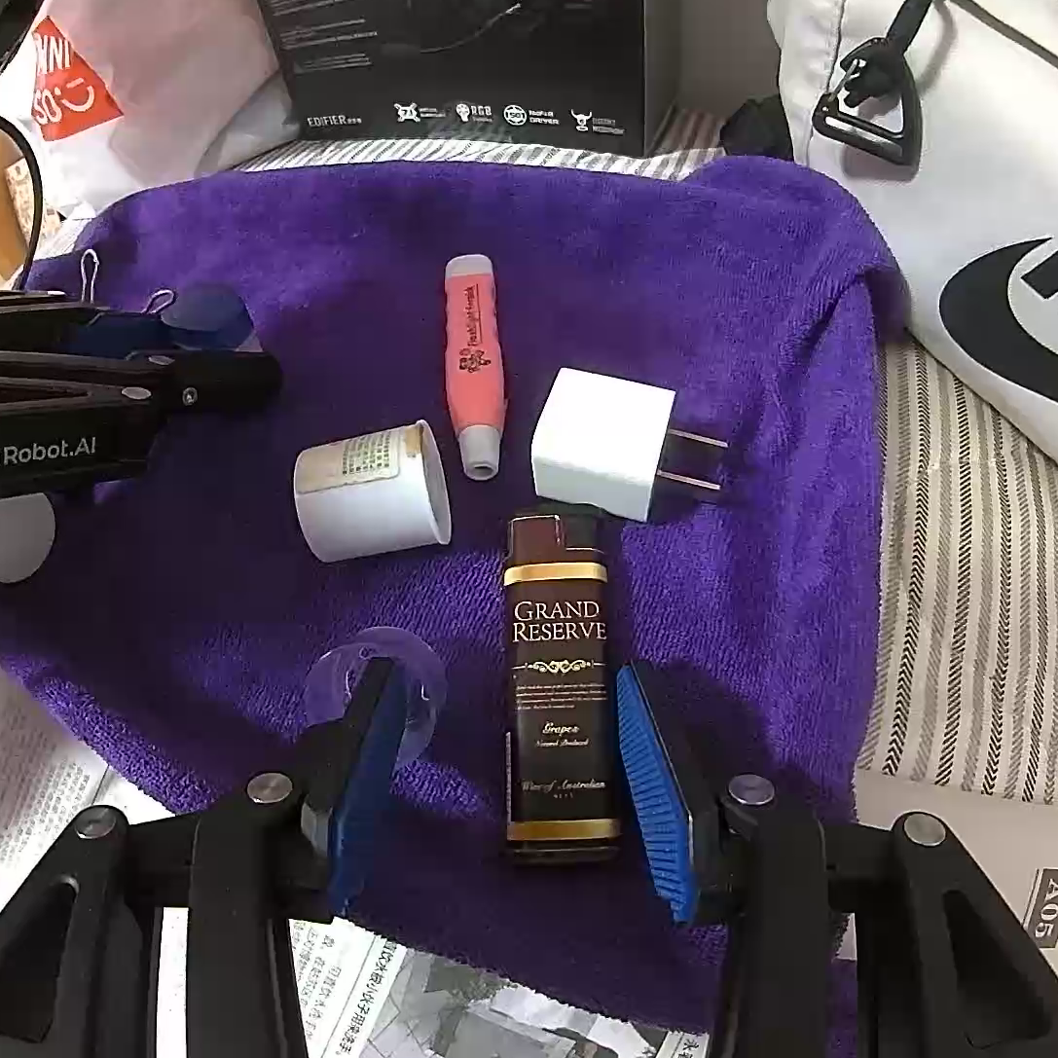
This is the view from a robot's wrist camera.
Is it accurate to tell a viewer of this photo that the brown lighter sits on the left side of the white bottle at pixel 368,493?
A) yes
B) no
B
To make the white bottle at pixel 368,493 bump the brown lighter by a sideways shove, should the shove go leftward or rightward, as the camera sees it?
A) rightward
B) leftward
A
